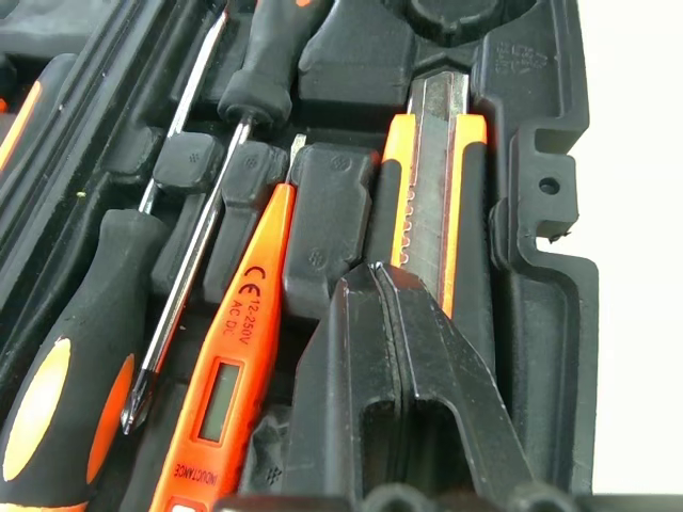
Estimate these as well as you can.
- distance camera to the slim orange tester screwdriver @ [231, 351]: 9.9 centimetres
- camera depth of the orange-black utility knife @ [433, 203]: 11.1 centimetres
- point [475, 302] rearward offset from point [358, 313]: 2.7 centimetres
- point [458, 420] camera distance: 5.5 centimetres
